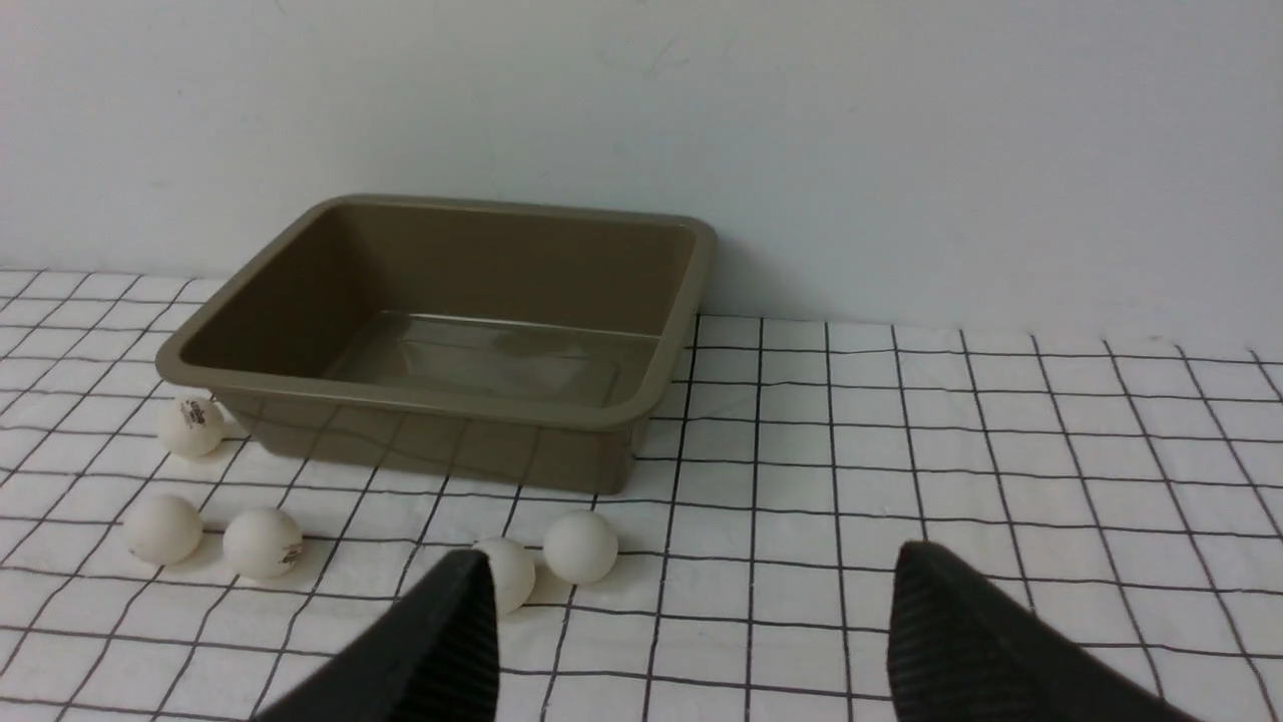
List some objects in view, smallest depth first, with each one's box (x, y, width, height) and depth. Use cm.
- white ball: [543, 510, 75, 75], 47.9 cm
- white ball: [223, 507, 80, 73], 49.5 cm
- white ball: [122, 494, 80, 72], 50.9 cm
- white ball: [157, 396, 69, 62], 57.7 cm
- brown plastic bin: [156, 196, 561, 298], 68.0 cm

